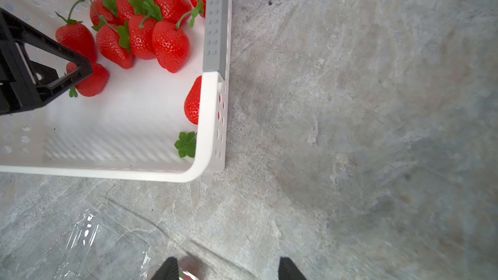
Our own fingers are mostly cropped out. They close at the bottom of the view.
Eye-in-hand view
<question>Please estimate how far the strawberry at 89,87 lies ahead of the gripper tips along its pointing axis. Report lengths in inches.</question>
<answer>6.9in forward.</answer>
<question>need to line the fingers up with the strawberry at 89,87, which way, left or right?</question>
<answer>That's left.</answer>
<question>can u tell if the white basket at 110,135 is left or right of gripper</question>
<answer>It's left for the white basket at 110,135.</answer>
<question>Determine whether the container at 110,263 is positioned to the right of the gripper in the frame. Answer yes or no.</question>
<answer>no</answer>
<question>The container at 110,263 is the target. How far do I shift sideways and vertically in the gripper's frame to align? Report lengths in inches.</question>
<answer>Go 5.6in left and 4.4in down.</answer>
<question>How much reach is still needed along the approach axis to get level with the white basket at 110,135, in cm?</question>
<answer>Approximately 16.1cm.</answer>
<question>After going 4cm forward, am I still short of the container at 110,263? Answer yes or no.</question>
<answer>yes</answer>
